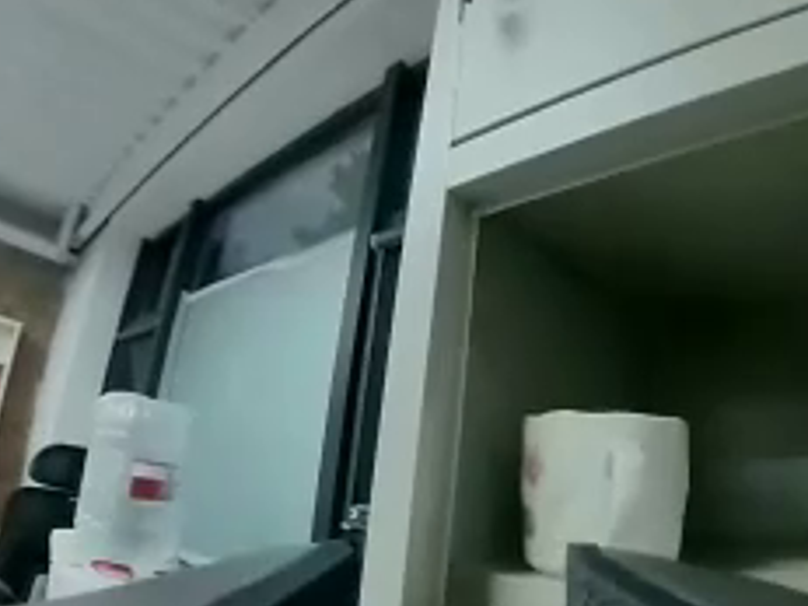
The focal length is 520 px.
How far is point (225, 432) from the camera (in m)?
1.979
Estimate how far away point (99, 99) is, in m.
2.544
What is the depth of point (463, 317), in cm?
29.4
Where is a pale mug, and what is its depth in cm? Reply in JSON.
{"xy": [610, 492], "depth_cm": 24.9}
